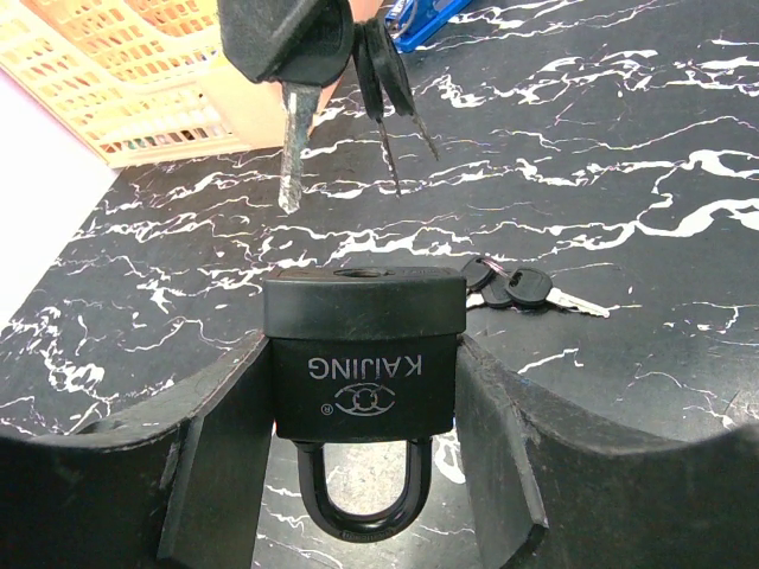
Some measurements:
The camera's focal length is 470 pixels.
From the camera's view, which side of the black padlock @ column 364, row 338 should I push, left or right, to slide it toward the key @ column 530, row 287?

Left

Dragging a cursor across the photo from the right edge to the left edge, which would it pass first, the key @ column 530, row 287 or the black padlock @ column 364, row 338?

The key

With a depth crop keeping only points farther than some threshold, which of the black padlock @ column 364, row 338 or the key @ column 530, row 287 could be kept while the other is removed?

The key

